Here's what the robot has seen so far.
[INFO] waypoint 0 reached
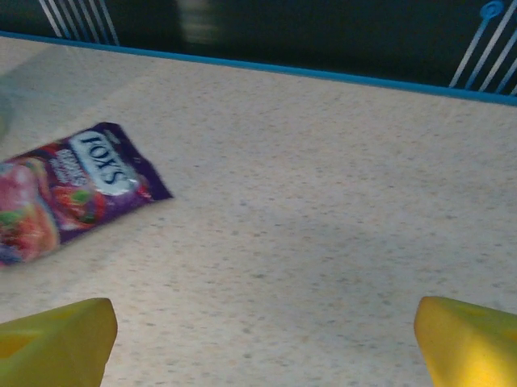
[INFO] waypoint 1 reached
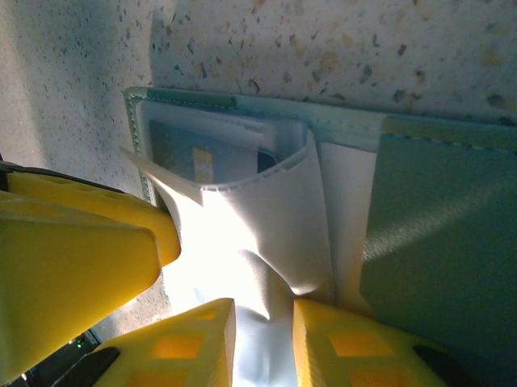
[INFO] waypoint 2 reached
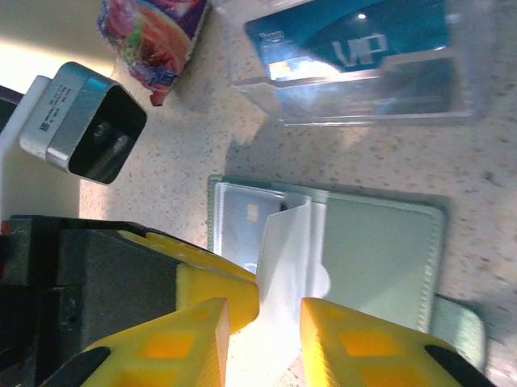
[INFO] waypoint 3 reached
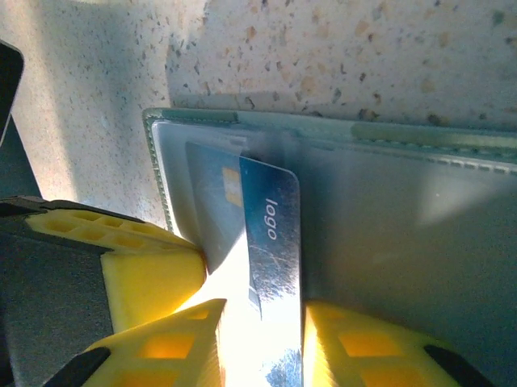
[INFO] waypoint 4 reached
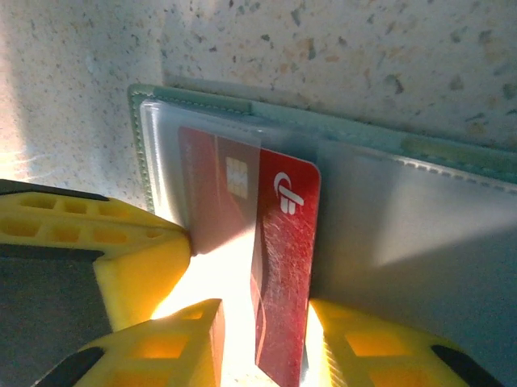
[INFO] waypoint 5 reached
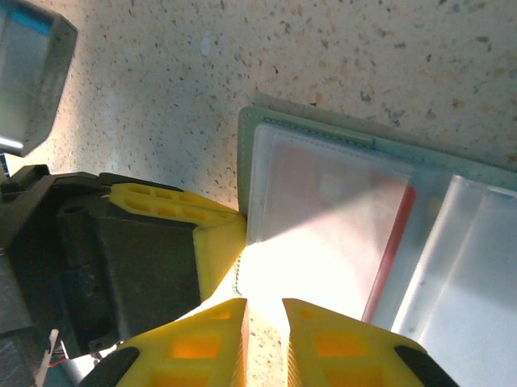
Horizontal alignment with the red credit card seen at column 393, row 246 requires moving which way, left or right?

right

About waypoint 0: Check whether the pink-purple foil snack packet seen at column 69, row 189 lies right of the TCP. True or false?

false

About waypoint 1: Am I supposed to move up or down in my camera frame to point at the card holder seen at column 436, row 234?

up

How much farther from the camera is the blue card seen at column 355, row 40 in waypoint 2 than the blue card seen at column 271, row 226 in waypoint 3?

1.4 inches

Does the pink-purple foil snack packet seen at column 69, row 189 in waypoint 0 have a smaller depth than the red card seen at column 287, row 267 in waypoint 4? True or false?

false

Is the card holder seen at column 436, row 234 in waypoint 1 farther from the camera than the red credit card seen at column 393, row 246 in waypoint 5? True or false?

false

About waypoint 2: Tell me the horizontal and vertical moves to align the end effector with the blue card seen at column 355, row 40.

right 1.4 inches, then up 2.9 inches

